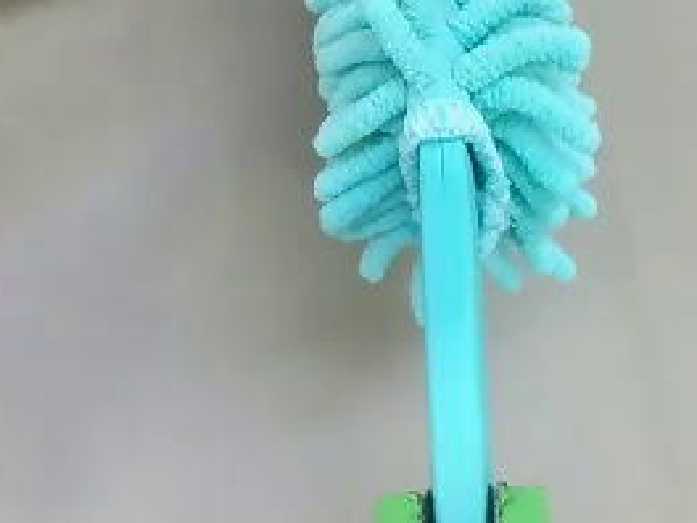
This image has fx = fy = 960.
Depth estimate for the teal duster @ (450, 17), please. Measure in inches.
From the lens, the teal duster @ (450, 17) is about 7 in away.
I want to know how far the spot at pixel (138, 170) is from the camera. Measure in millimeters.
The camera sees the spot at pixel (138, 170) at a depth of 353 mm.
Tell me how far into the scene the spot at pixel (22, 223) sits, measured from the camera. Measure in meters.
The depth of the spot at pixel (22, 223) is 0.34 m.
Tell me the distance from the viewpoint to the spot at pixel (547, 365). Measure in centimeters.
The distance from the camera to the spot at pixel (547, 365) is 35 cm.
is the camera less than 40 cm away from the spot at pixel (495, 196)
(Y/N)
Y.
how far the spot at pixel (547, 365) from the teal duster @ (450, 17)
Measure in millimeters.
The direct distance between the spot at pixel (547, 365) and the teal duster @ (450, 17) works out to 201 mm.
